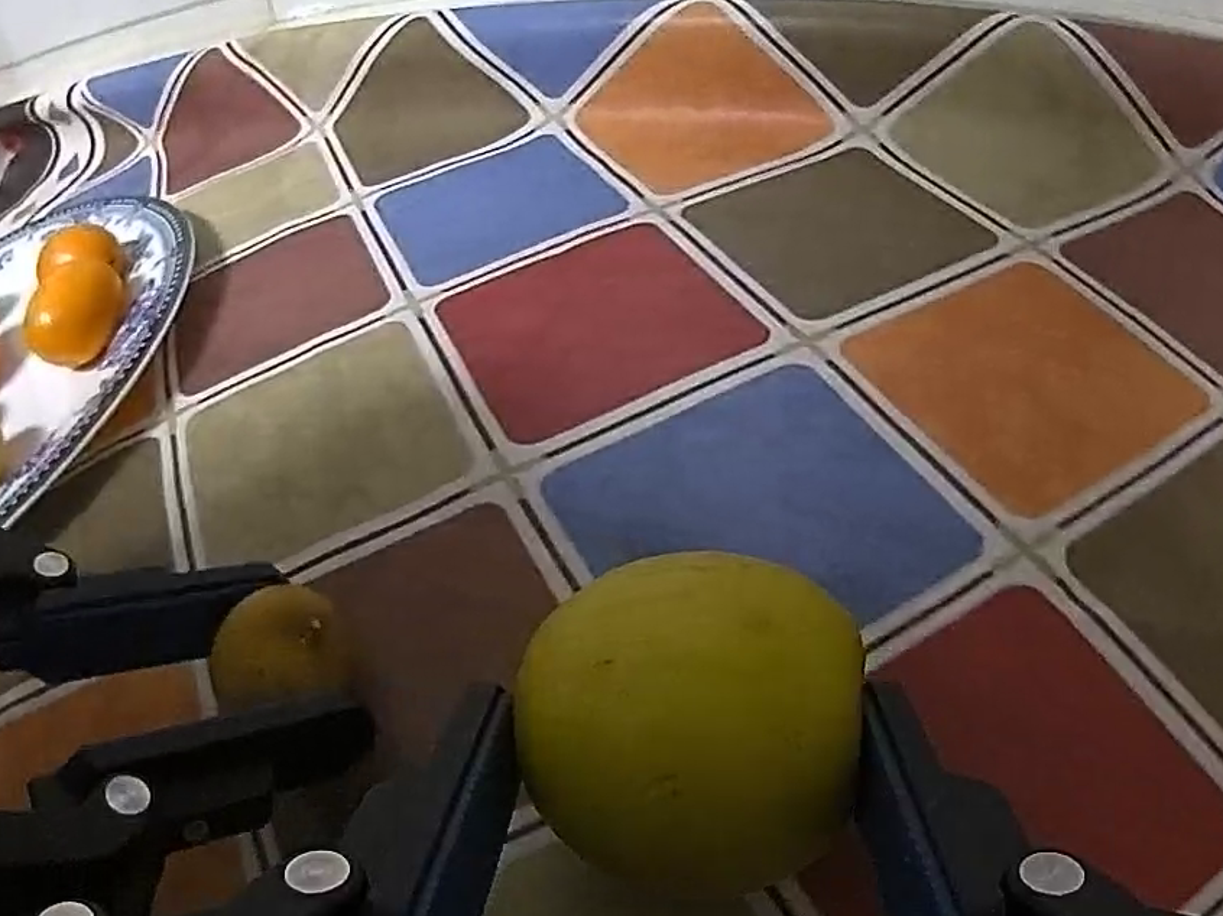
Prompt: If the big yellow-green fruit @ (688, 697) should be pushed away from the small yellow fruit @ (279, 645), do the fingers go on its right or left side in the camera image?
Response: left

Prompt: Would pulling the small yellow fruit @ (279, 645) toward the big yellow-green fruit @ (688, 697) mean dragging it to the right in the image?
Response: yes

